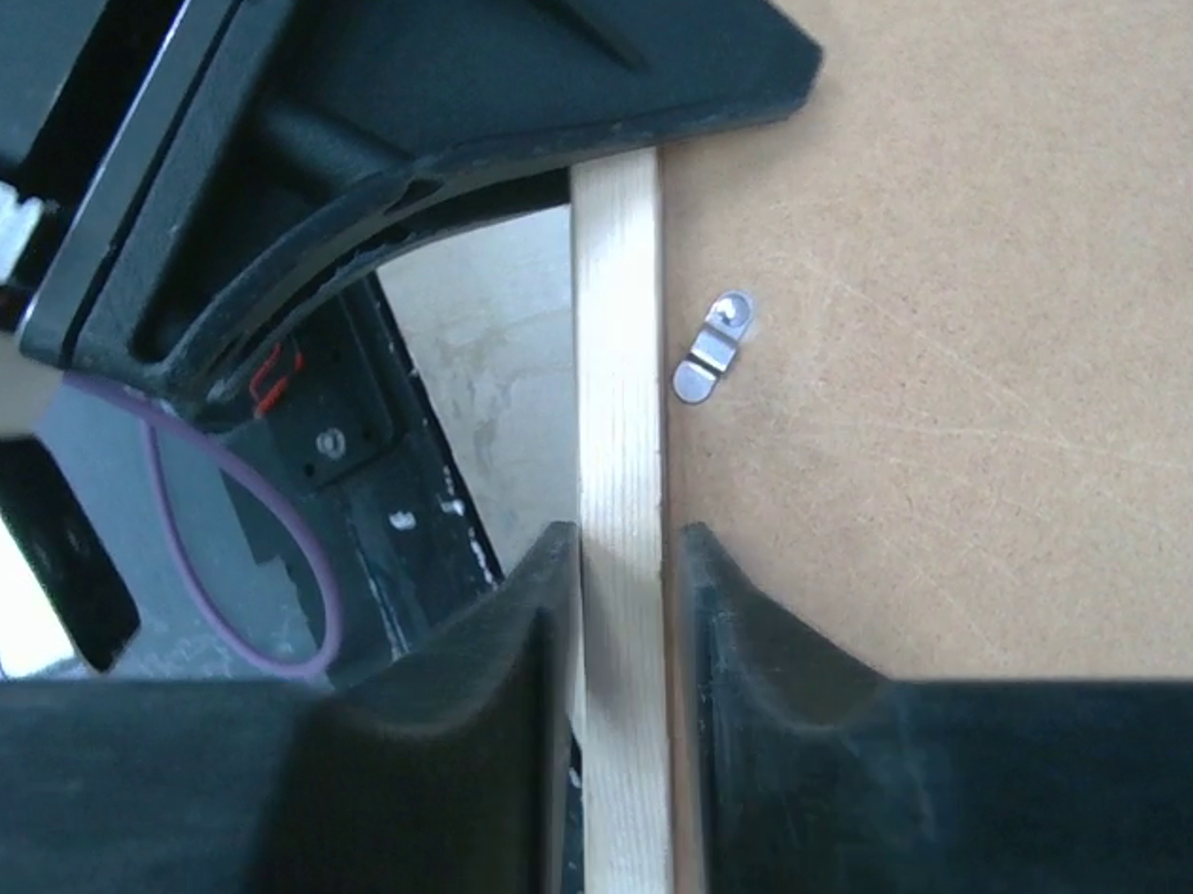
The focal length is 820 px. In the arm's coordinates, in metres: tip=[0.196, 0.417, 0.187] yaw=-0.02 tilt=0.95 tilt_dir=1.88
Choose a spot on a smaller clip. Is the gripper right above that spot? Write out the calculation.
Smaller clip: at (730, 316)
Spot straight below the gripper: (629, 537)
Offset right in the image ≈ 0.012 m
Offset up in the image ≈ 0.042 m
Image right, in the arm's axes = (cos(yaw), sin(yaw)) = (cos(-0.02), sin(-0.02)) = (1.000, -0.020)
Image up, in the arm's axes = (-sin(yaw), cos(yaw)) = (0.020, 1.000)
Move = offset right * image right + offset up * image up = 0.012 * (1.000, -0.020) + 0.042 * (0.020, 1.000) = (0.013, 0.042) m
Goal = tip + move = (0.196, 0.417) + (0.013, 0.042) = (0.209, 0.459) m
Distance to move = sqrt(0.013^2 + 0.042^2) = 0.044 m
Lined up (within 0.02 m)? 0.044 >= 0.02, so no
